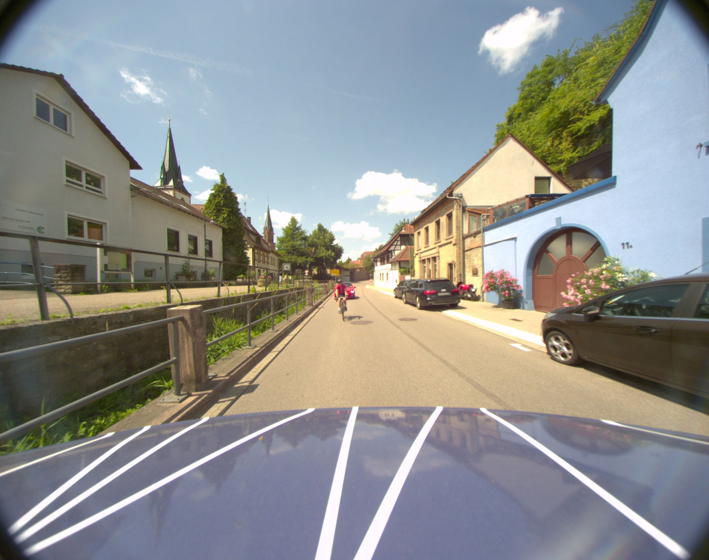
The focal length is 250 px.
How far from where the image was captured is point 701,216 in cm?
502

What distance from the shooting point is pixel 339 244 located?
211 ft

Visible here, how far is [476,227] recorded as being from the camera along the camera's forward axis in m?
15.7

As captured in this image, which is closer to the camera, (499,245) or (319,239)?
(499,245)

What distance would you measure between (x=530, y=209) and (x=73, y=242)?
21.8 m

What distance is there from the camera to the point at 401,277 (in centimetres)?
3076

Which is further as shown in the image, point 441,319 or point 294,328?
point 441,319

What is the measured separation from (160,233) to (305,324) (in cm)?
1675

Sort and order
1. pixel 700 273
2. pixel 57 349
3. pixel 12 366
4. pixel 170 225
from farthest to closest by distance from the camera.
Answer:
pixel 170 225
pixel 700 273
pixel 57 349
pixel 12 366

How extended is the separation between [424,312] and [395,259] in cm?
2150

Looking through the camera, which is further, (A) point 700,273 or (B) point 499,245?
(B) point 499,245

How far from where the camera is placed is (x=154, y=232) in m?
18.4

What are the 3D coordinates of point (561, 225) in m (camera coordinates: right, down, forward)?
(6.96, -1.95, 8.43)

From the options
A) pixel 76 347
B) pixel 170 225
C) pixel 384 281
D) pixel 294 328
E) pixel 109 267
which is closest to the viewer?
pixel 76 347

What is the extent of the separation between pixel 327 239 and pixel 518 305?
52396 millimetres

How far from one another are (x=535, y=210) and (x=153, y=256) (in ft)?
76.7

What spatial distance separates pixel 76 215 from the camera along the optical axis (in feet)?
42.2

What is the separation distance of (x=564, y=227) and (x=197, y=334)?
1067cm

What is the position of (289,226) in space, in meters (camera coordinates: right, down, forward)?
(-15.12, -12.81, 56.93)

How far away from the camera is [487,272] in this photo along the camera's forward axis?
13056 millimetres

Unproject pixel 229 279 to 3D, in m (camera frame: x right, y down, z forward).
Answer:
(-14.36, -0.42, 28.35)

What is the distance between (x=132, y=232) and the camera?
1650 cm

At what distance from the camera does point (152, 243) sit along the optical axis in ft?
59.5
